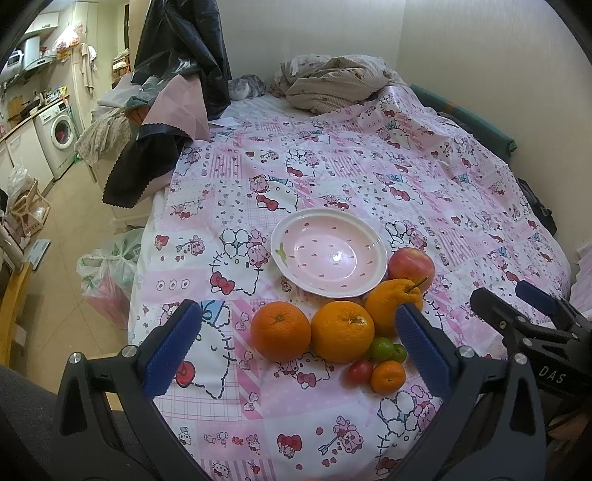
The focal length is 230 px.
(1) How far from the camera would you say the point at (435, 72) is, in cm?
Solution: roughly 103.1 centimetres
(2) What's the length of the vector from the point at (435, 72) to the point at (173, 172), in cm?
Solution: roughly 167.1 centimetres
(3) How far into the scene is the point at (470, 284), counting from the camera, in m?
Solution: roughly 0.347 metres
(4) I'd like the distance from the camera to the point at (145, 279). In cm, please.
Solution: roughly 30.8 centimetres
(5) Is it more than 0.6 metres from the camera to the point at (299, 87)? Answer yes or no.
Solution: yes
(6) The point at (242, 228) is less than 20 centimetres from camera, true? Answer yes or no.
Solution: no
